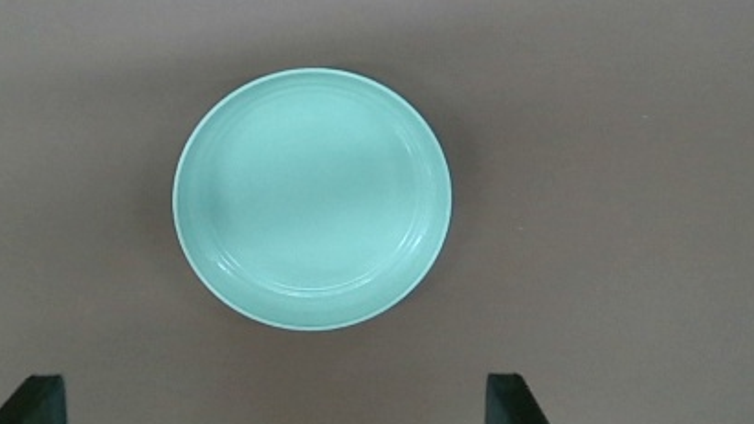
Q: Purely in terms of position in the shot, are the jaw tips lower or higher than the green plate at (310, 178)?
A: lower
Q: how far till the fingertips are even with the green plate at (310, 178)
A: 35.9 cm
